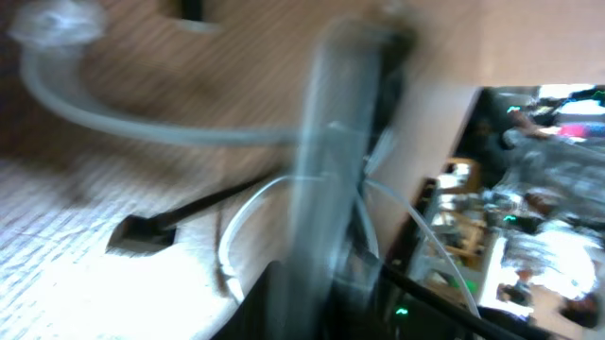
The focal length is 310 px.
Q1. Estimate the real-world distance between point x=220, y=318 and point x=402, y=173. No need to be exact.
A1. Approx. 27 cm.

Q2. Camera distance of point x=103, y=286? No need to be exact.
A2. Approx. 13 cm.

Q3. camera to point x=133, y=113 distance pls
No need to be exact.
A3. Approx. 12 cm.

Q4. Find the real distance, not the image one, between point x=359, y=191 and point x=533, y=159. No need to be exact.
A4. Approx. 182 cm.

